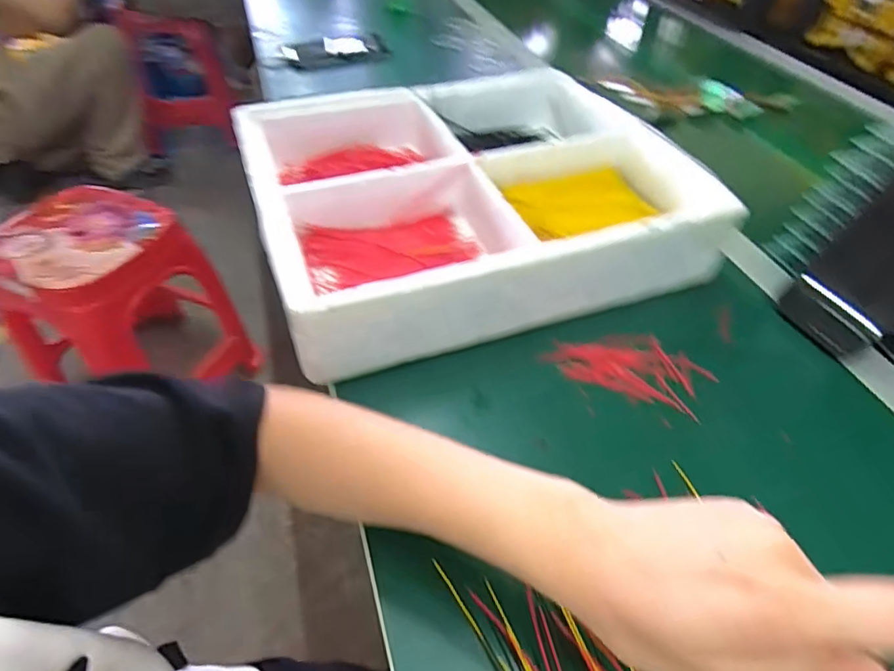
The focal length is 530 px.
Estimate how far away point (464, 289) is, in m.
0.47
